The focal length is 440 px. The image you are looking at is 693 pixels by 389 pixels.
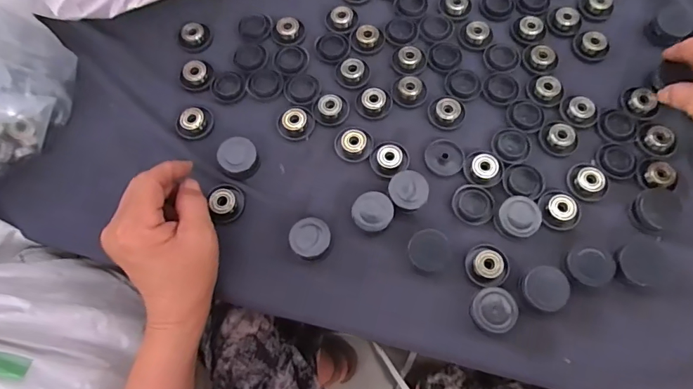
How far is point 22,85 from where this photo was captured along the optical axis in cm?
32.5

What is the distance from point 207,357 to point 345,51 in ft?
1.02

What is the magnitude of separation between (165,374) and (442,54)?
356 mm

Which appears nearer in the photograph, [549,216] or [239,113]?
[549,216]

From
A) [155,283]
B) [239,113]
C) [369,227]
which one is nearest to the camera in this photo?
[155,283]

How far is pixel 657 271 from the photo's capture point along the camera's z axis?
33.6 cm

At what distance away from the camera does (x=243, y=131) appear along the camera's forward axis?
397mm

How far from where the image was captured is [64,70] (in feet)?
1.34

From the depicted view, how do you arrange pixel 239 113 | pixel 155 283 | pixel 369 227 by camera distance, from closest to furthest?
pixel 155 283, pixel 369 227, pixel 239 113

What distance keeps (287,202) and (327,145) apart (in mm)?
63

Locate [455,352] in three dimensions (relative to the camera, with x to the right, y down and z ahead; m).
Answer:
(0.086, 0.126, 0.347)

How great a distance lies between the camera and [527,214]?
347mm

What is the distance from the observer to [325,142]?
0.39 metres

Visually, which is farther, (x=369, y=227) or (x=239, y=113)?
(x=239, y=113)

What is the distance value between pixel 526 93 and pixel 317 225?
22.5 centimetres

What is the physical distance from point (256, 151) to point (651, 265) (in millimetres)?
329

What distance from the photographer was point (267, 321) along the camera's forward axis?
388 millimetres

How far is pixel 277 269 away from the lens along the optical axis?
0.35 m

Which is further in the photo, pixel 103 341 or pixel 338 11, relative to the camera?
pixel 338 11

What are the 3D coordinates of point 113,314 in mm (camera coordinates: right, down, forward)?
(-197, 101, 368)

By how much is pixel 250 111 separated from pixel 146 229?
6.14 inches

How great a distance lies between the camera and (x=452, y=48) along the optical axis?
417mm

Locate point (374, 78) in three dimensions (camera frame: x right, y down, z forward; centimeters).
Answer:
(2.6, -10.8, 40.9)
